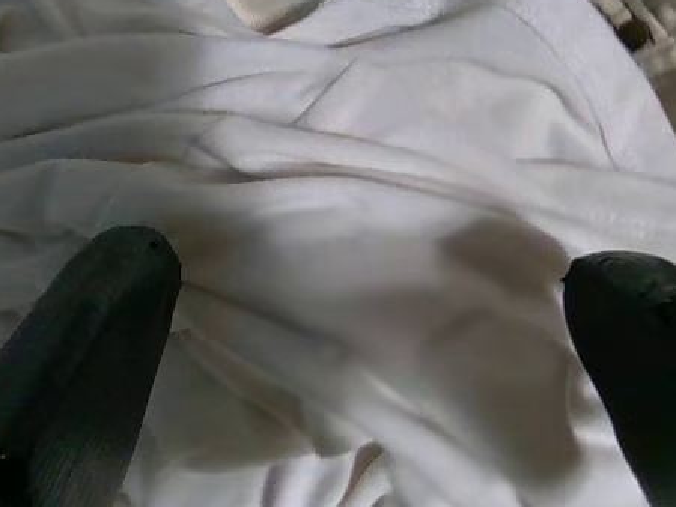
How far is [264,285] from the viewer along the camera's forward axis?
0.105 m

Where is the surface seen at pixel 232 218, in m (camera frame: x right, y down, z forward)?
(-0.018, -0.006, 0.104)

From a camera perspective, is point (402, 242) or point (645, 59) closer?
point (402, 242)

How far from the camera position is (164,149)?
0.109m

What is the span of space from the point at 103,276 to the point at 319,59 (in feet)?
0.203

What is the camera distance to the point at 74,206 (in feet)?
0.353

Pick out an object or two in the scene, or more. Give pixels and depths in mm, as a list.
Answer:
- white garment (354, 145): 110 mm

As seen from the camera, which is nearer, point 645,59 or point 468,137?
point 468,137

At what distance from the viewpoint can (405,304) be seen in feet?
0.348

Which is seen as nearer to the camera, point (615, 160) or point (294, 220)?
point (294, 220)

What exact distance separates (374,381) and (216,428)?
0.032 m

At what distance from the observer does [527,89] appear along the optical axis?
124 mm

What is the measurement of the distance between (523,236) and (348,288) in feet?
0.111

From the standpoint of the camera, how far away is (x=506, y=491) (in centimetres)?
10.3

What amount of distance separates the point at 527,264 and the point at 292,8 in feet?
0.249

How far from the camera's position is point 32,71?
11.2 centimetres

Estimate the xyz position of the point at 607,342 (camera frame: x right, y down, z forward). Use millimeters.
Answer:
(40, 13, 92)

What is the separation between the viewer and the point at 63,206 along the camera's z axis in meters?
0.108
